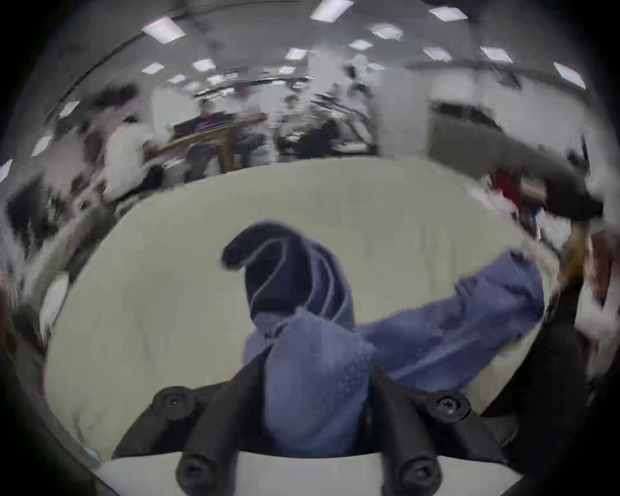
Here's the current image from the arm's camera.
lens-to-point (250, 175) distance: 0.84 m
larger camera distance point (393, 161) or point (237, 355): Point (393, 161)
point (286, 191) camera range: 0.62 m
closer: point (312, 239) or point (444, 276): Point (444, 276)
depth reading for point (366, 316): 0.25 m
